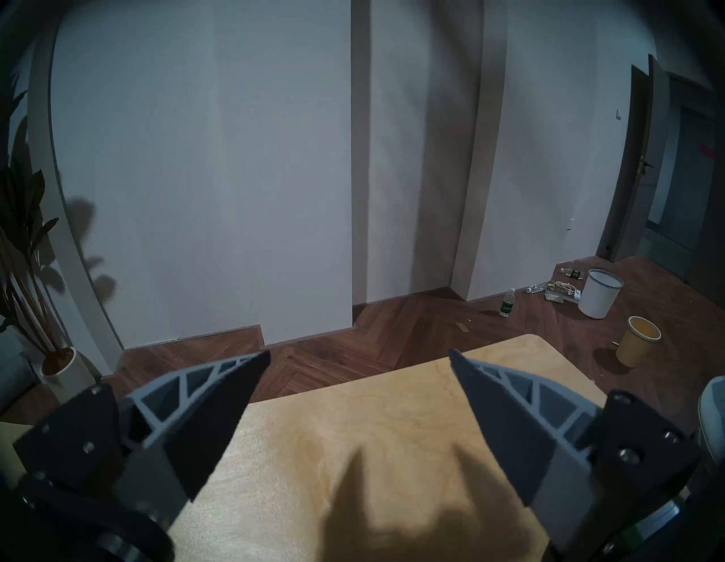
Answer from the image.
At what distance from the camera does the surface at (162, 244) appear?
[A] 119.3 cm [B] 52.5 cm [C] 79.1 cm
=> A
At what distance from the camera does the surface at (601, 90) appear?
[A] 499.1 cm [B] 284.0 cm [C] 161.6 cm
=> C
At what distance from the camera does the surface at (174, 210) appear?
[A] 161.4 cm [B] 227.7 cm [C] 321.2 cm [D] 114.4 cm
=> D
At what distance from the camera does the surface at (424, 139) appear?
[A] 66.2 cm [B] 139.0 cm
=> B
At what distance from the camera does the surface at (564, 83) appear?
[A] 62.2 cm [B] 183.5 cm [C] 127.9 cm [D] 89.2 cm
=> C
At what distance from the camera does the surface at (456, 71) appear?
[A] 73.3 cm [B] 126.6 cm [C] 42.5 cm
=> B
